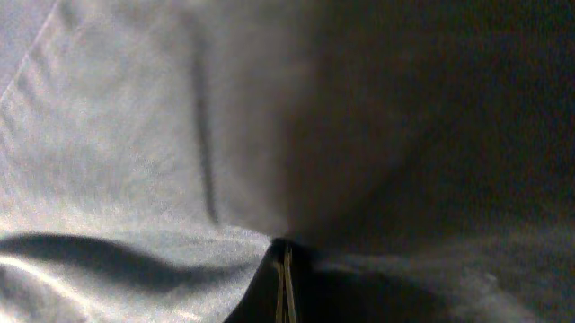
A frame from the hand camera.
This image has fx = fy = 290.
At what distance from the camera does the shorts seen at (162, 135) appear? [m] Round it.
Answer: 0.11
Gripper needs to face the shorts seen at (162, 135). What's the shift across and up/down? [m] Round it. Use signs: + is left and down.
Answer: [+0.05, -0.03]
